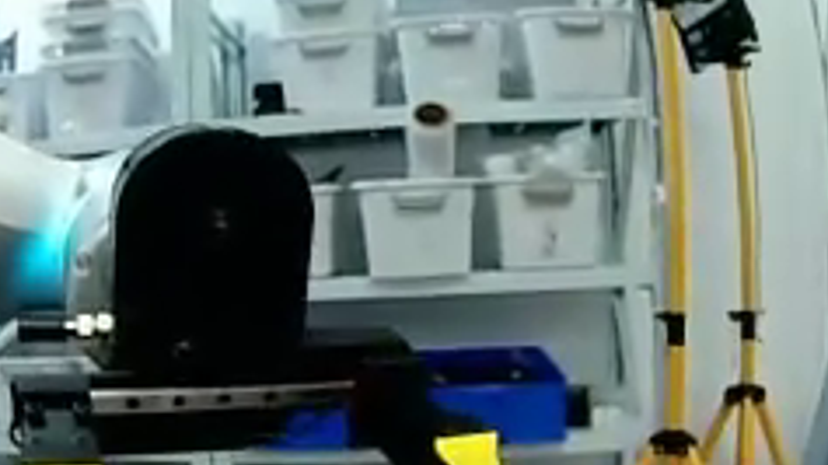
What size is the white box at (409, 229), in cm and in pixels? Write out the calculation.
Actual size ≈ 24.7 cm
Edges: (365, 229), (469, 229)
Apparent size = 469 − 365 = 104 px
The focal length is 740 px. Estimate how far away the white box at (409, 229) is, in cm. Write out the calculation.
Depth = focal length × actual size / apparent size = 740 × 24.7 / 104 = 175.8 cm
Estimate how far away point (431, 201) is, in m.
1.690
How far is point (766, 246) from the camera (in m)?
2.135
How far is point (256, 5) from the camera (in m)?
2.344
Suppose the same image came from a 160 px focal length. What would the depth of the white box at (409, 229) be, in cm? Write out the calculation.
Depth = focal length × actual size / apparent size = 160 × 24.7 / 104 = 38.0 cm
